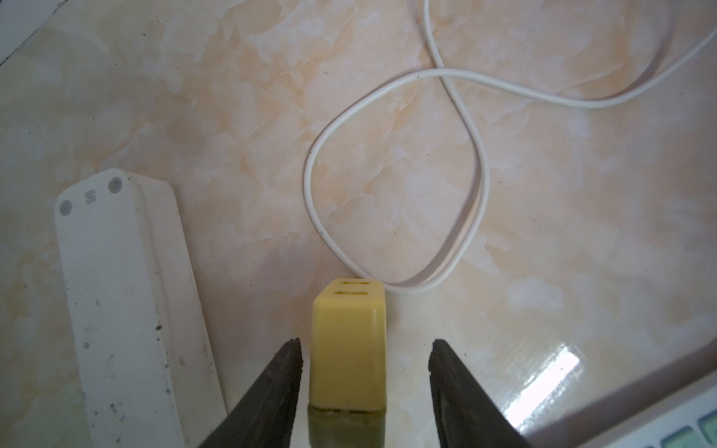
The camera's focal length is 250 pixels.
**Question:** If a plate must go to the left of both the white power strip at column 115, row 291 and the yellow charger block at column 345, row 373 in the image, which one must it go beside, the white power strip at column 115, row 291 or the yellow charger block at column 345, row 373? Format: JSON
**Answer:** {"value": "the white power strip"}

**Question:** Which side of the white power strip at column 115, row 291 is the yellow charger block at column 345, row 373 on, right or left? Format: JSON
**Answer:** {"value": "right"}

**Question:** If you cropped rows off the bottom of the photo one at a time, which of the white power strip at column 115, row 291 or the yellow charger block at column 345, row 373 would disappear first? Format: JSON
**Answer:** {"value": "the yellow charger block"}

